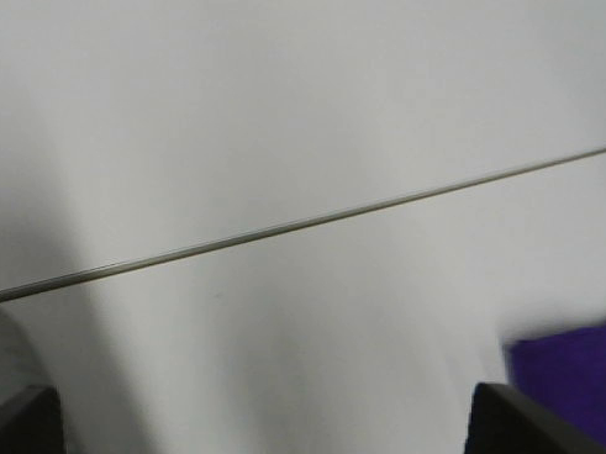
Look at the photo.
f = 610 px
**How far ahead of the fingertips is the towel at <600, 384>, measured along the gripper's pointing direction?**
about 0.20 metres

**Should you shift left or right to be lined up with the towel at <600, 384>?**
right

